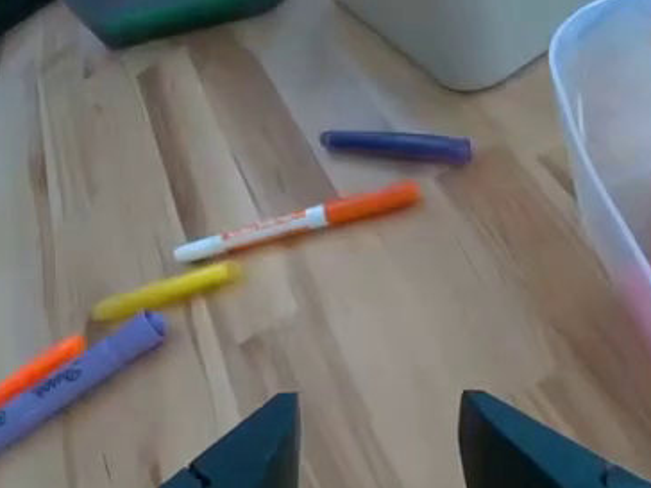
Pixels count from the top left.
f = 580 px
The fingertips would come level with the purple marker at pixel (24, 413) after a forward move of 16.4 cm.
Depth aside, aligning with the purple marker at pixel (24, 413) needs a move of 16.8 cm left and 9.6 cm down.
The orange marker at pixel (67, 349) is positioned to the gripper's left.
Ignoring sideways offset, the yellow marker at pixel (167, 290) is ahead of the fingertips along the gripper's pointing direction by 19.7 cm.
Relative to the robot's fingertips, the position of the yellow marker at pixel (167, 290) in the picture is higher.
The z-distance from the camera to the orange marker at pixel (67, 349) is 31.3 cm.
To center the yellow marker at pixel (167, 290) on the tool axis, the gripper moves 9.7 cm left and 4.0 cm down.
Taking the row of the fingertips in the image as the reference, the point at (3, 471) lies below it.
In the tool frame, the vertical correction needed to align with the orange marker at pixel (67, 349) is 7.1 cm down.
